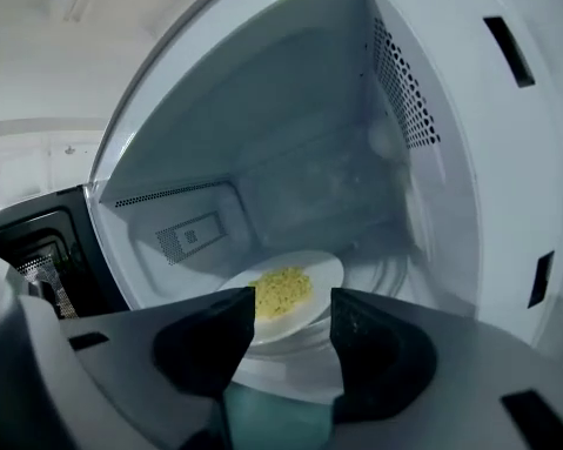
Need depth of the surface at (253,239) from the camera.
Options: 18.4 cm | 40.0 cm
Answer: 40.0 cm
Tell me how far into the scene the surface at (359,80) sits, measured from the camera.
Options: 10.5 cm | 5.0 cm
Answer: 10.5 cm
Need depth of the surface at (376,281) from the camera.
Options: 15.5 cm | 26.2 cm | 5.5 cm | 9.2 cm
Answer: 15.5 cm
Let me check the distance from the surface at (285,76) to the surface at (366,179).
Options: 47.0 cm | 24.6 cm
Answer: 24.6 cm
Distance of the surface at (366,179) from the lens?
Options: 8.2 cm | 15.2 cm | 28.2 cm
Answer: 28.2 cm
